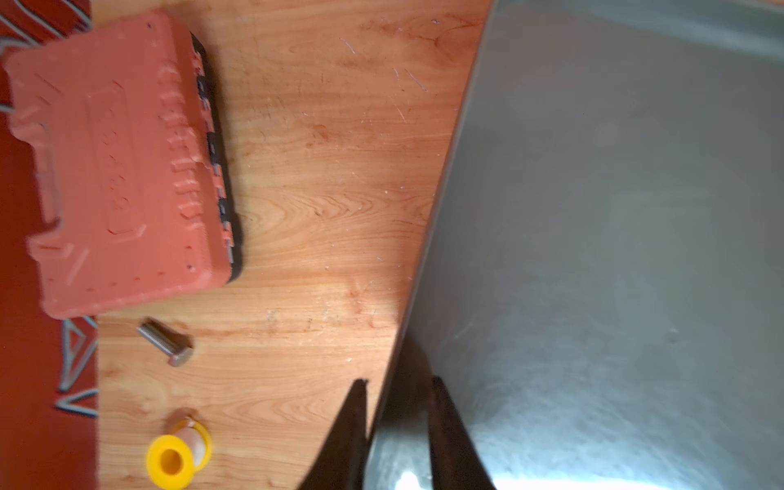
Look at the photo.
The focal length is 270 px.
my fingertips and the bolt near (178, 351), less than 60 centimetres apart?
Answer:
yes
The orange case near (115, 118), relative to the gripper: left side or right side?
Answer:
left
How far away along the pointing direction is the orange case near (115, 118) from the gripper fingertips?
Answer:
22.6 centimetres
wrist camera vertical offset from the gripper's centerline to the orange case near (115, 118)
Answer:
up 6.5 centimetres
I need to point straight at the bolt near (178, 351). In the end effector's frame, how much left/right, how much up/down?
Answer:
left 24.6 centimetres / down 15.9 centimetres
